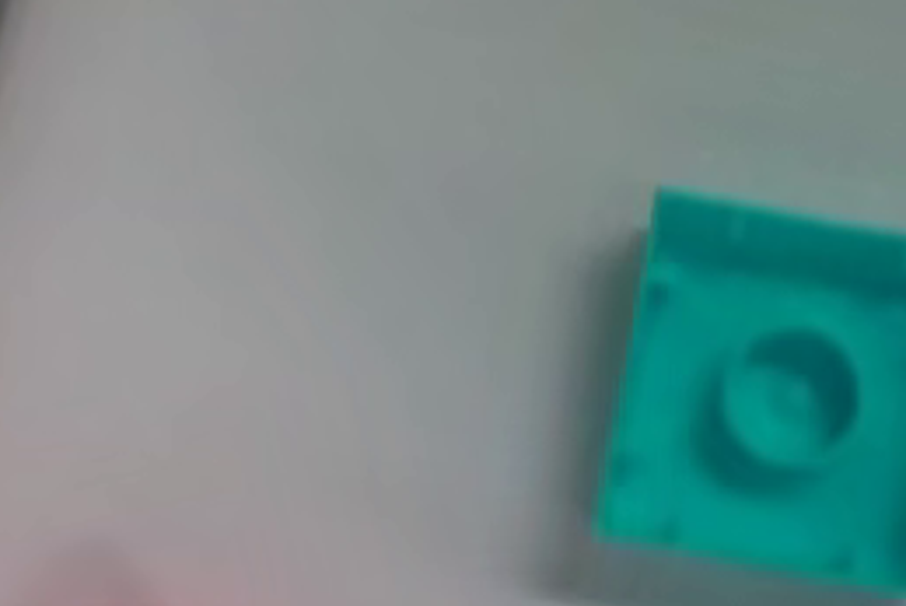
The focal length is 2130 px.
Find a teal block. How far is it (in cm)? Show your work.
Pixel: (795, 411)
Edges: (767, 564), (830, 223)
Size in the image = sqrt((830 - 767)**2 + (564 - 223)**2) = 347 px
Physical size ~ 3.1 cm
Distance = focal length * physical size / size in the image = 2130 * 3.1 / 347 = 19.0 cm
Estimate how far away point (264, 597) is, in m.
0.20
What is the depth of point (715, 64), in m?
0.20
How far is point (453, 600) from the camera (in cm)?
19.8
